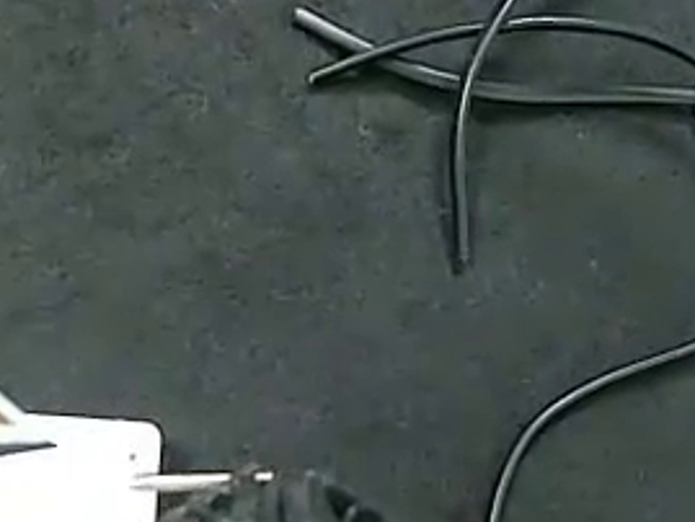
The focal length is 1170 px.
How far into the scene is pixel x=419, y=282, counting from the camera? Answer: Approximately 325 mm.
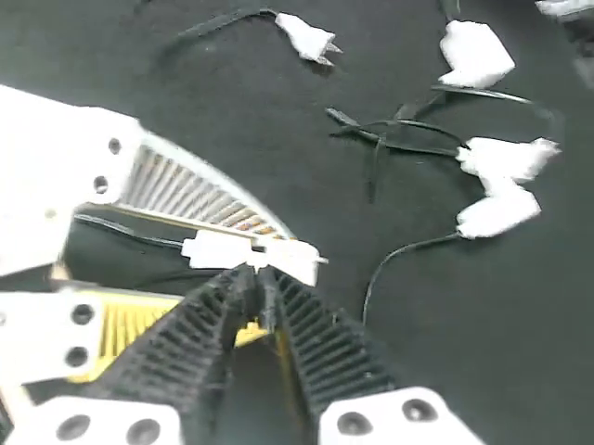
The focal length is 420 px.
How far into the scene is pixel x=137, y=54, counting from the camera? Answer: Approximately 333 mm.
